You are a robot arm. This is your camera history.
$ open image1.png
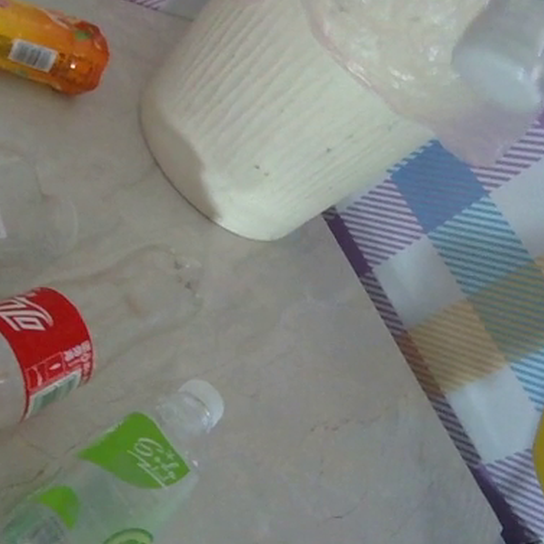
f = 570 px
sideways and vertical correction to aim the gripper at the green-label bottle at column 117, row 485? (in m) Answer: left: 0.062 meters and down: 0.160 meters
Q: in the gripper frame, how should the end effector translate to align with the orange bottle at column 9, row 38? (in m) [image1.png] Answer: left: 0.176 meters and up: 0.010 meters
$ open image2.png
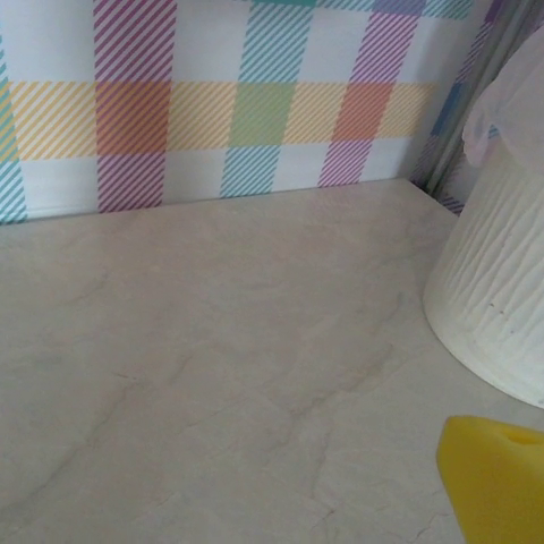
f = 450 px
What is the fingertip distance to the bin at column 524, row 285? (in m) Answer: 0.398 meters
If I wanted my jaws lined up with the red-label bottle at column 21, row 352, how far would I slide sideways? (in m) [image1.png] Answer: left: 0.109 meters
